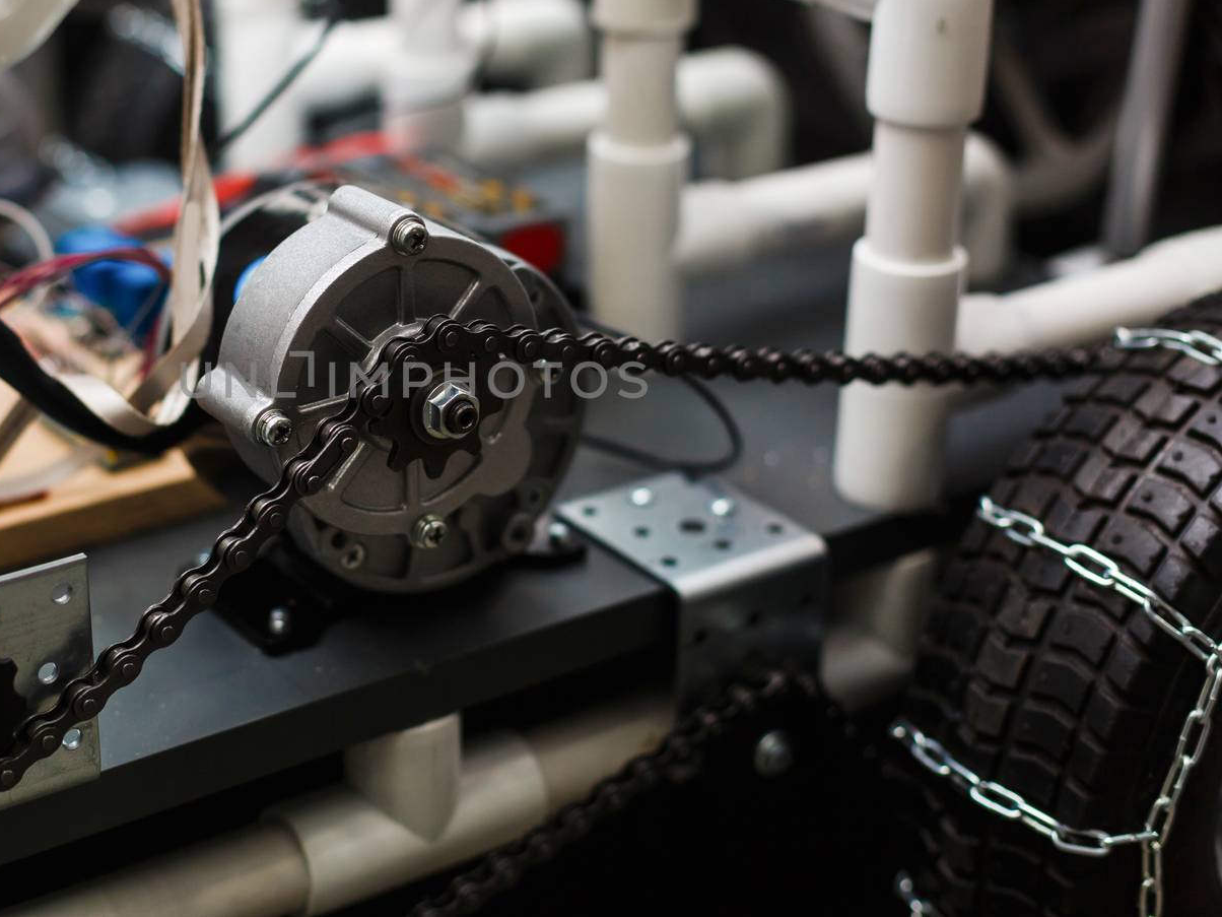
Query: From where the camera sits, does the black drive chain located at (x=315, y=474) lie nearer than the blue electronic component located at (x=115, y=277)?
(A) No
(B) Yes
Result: (B)
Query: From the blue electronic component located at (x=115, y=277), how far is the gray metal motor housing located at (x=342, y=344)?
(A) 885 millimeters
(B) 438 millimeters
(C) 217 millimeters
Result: (C)
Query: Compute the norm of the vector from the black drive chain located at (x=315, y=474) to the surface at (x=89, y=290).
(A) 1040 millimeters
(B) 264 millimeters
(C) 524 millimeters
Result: (B)
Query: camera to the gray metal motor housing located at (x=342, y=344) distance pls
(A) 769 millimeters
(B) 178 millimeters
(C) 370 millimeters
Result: (A)
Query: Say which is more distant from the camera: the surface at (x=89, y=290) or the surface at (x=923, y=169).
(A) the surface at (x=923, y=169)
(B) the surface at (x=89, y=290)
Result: (B)
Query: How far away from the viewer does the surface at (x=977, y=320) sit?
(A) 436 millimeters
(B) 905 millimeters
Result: (B)
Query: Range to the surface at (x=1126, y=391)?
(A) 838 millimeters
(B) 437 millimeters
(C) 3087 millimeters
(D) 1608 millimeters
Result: (A)
